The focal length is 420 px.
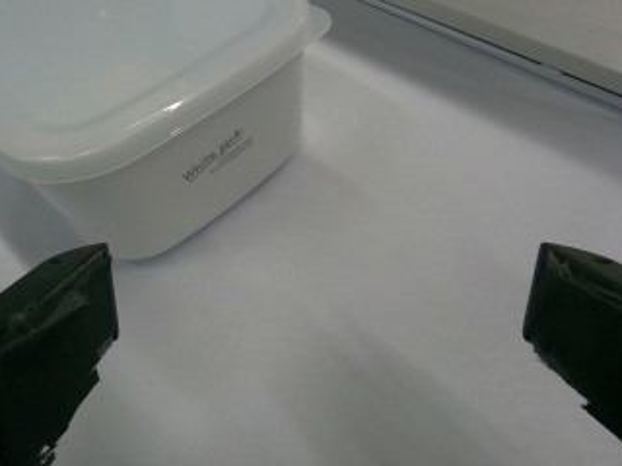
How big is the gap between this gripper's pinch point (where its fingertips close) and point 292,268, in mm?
50

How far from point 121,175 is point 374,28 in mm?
183

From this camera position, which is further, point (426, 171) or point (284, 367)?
point (426, 171)

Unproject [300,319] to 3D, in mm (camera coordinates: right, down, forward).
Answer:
(-4, 31, 151)

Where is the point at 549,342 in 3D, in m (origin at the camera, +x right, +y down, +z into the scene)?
(0.046, 0.021, 0.084)

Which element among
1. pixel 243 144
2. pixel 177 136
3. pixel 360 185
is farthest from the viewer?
pixel 360 185

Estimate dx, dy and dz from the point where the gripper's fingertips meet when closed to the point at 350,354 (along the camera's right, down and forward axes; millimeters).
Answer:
(12, 35, 31)

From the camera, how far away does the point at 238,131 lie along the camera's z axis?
14.6 centimetres

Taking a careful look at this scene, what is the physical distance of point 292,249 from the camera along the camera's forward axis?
0.166 meters

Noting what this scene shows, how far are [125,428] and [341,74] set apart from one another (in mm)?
189

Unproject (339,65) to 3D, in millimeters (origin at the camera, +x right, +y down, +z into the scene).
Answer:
(15, -90, 228)

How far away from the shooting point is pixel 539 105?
208 mm

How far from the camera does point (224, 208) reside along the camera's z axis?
0.171 m

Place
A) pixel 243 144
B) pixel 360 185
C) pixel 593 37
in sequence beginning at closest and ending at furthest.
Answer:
pixel 243 144, pixel 360 185, pixel 593 37

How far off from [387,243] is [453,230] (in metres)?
0.027

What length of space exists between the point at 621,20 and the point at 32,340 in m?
0.279

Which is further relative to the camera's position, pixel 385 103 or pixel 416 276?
pixel 385 103

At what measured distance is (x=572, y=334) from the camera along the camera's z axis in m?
0.079

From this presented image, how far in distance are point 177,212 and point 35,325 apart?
0.094 meters

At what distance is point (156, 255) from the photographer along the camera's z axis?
16.4cm

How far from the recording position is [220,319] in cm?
15.0

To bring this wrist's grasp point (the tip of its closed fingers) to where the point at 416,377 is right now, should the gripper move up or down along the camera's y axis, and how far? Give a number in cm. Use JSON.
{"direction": "down", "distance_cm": 4.1}

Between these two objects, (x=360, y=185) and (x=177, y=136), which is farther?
(x=360, y=185)

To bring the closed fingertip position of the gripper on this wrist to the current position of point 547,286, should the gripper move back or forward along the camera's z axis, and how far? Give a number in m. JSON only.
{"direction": "back", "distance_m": 0.029}

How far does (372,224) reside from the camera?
172 mm

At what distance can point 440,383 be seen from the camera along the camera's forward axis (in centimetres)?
13.9

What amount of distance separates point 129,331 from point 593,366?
5.33 inches
